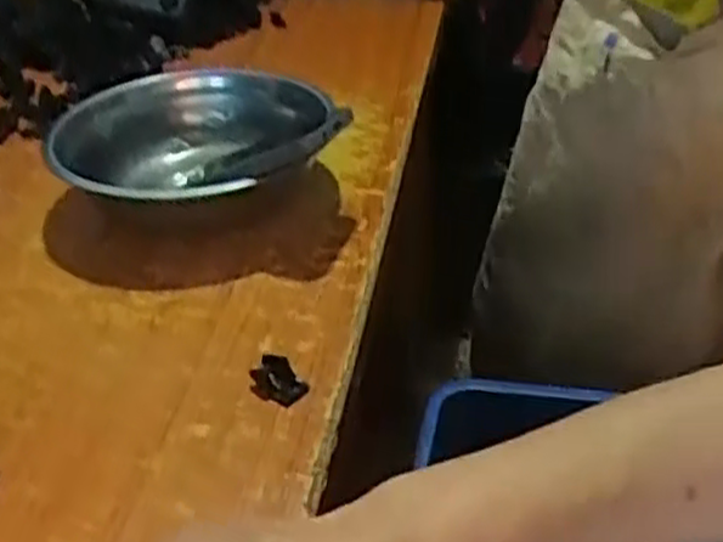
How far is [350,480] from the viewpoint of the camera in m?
1.508

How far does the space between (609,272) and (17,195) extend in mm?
707

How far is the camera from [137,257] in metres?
0.601

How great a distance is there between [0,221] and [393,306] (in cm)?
76.5

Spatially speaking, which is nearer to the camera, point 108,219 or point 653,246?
point 108,219

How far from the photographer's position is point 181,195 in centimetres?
58.5

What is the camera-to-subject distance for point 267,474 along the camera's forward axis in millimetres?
440

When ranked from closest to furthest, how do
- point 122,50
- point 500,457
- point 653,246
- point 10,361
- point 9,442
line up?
point 500,457, point 9,442, point 10,361, point 122,50, point 653,246

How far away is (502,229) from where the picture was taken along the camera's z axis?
1.003m

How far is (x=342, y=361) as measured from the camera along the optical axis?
0.503m

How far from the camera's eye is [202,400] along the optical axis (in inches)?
19.24

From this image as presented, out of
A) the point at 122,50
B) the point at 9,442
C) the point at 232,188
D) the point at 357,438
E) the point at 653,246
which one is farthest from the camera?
the point at 357,438

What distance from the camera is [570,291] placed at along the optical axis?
3.686 feet

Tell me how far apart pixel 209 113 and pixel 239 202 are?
15.0 centimetres

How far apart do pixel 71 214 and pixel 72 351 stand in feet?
0.484

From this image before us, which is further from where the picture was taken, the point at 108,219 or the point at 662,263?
the point at 662,263

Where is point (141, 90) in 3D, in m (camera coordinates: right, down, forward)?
(-0.165, -0.136, 0.679)

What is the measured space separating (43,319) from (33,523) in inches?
6.43

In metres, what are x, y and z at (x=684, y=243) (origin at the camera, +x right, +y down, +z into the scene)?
(0.399, -0.034, 1.085)

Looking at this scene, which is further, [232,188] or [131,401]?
[232,188]

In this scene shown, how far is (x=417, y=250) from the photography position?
50.08 inches

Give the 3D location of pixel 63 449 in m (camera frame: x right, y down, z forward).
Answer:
(-0.150, 0.090, 0.458)

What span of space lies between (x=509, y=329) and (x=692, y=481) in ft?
2.680
